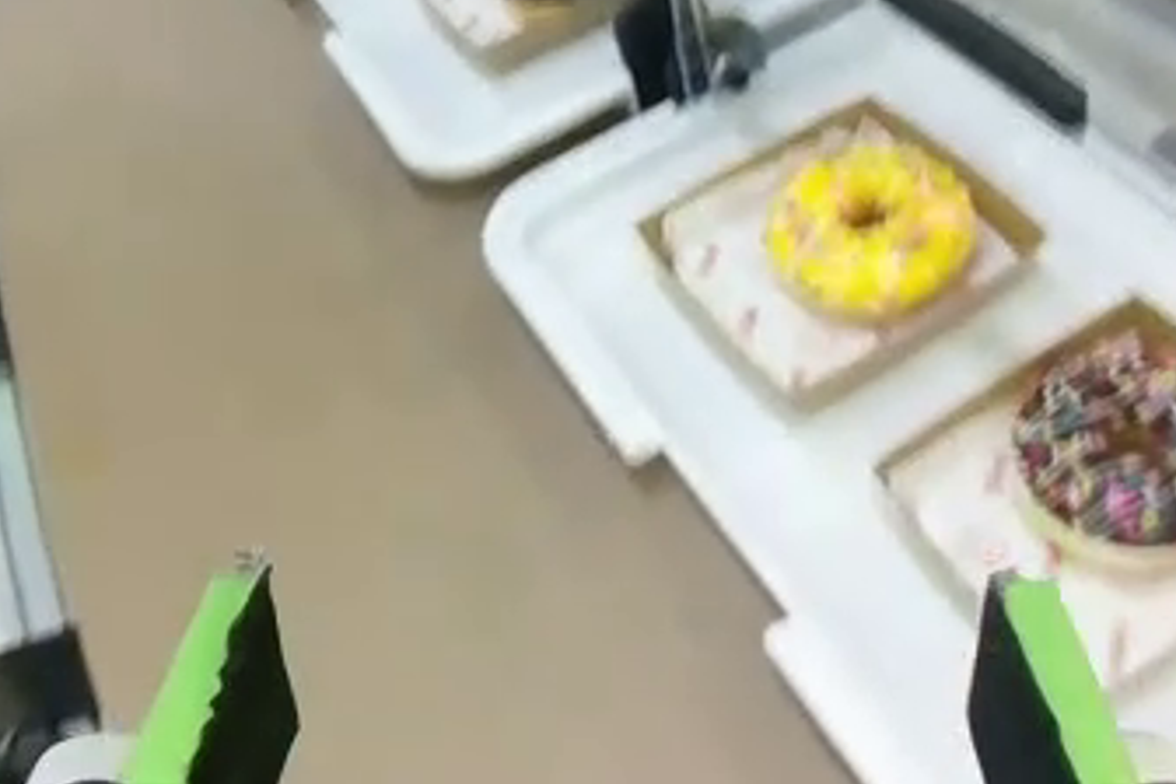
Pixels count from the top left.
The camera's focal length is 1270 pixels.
Is a finger opening of 50mm too small for the yellow donut?
Yes.
camera frame: the location of the yellow donut seen at (873, 229) relative to the box seen at (950, 481), as left/right, up/down, forward/back distances? Report lengths in millimetres. Roughly is fine.
12 left, then 102 up, then 86 forward
